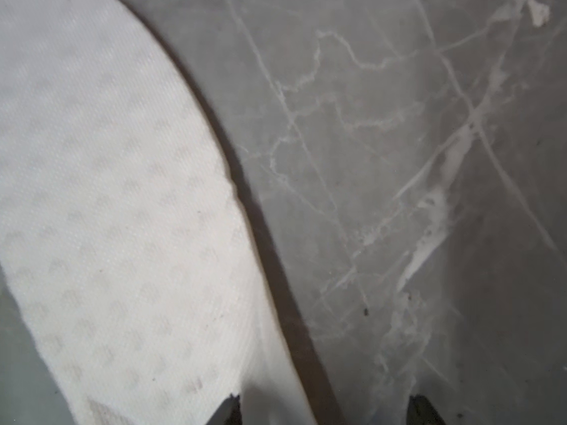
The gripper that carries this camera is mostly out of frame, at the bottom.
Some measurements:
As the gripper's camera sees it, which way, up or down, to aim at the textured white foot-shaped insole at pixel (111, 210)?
Shift up, then it points at the textured white foot-shaped insole at pixel (111, 210).
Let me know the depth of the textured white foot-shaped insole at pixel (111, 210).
Depth: 0.099 meters.
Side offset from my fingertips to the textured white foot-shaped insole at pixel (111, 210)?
Best guess: 0.063 meters left.
